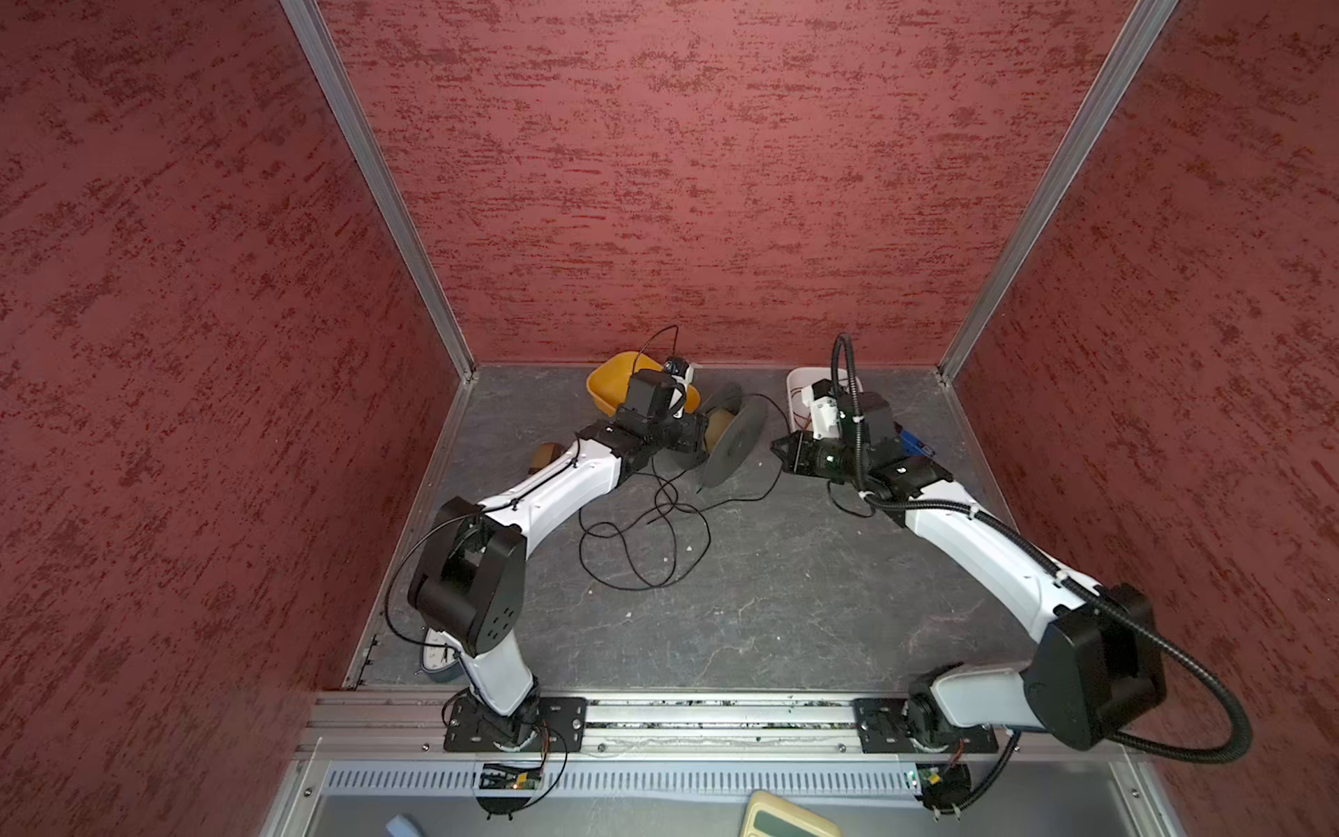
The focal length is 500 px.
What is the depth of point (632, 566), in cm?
91.9
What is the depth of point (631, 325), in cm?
117.7
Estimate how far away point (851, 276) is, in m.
1.07
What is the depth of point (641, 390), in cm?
68.3
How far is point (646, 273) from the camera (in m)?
1.06
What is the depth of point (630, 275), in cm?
106.6
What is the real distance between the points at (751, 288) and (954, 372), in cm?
58.1
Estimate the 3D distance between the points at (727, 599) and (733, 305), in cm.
61.5
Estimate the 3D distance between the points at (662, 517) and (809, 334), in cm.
55.6
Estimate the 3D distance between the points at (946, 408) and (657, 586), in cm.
78.9
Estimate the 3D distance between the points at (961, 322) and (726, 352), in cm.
54.7
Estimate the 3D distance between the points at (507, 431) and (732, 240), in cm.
63.5
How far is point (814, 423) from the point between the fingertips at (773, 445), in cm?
10.7
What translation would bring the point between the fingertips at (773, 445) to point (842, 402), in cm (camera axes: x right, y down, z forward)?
6.1, -6.6, -17.2
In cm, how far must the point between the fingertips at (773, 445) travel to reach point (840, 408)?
19.7
